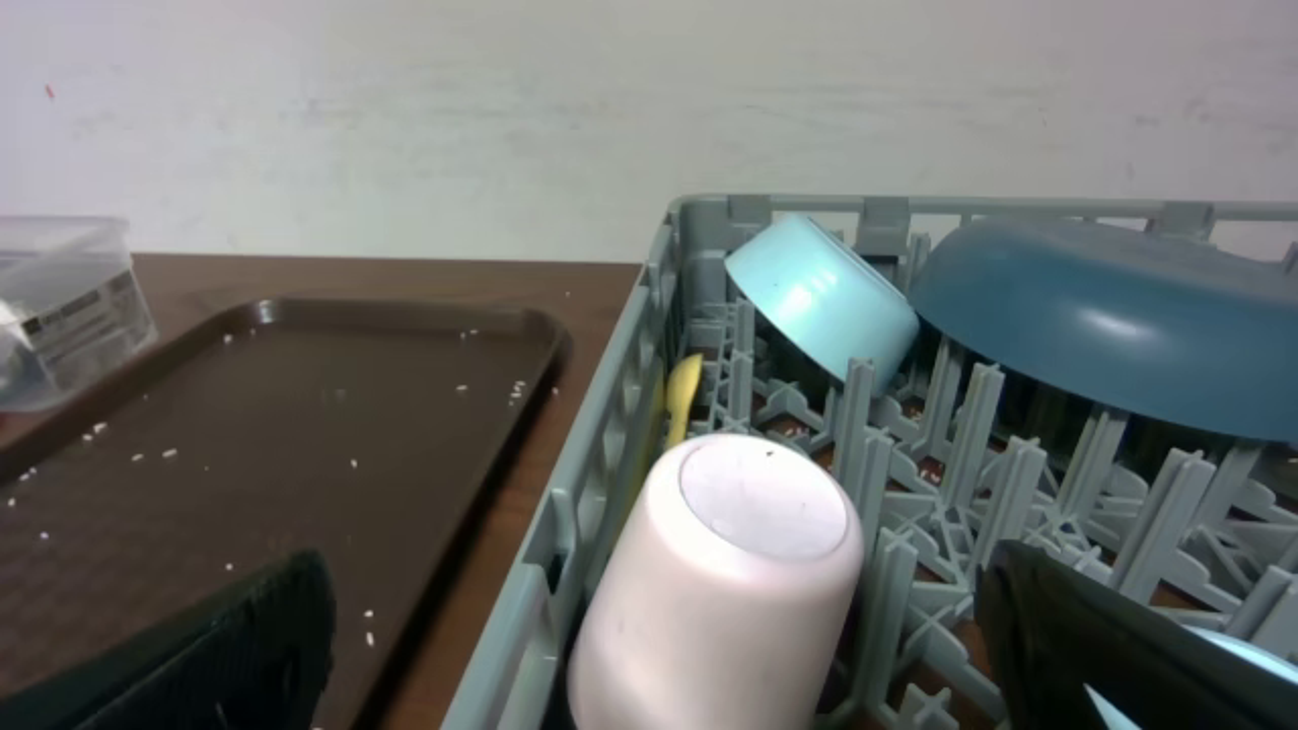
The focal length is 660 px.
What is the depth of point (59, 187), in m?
0.682
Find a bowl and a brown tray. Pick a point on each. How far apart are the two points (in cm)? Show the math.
Bowl: at (832, 303), depth ≈ 33.1 cm
Brown tray: at (299, 386), depth ≈ 46.0 cm
Offset across the image ≈ 33.9 cm
Depth offset = 46.0 - 33.1 = 12.9 cm
Straight-line distance = √(offset across the image² + depth offset²) = √(33.9² + 12.9²) = 36.3 cm
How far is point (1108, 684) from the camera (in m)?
0.065
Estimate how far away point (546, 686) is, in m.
0.191
